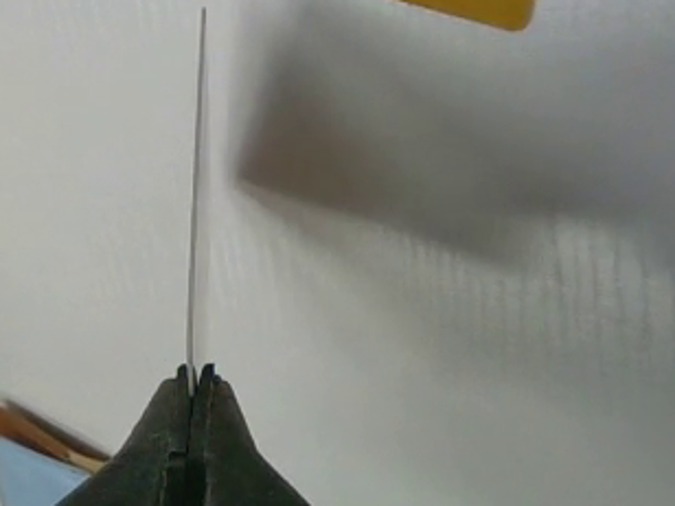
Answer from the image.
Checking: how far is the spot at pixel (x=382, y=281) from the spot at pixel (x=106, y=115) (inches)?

3.8 inches

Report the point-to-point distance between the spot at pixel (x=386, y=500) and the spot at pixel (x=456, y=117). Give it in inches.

4.1 inches

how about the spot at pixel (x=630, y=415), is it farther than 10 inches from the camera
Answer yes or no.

No

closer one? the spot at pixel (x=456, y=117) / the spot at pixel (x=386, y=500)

The spot at pixel (x=456, y=117)

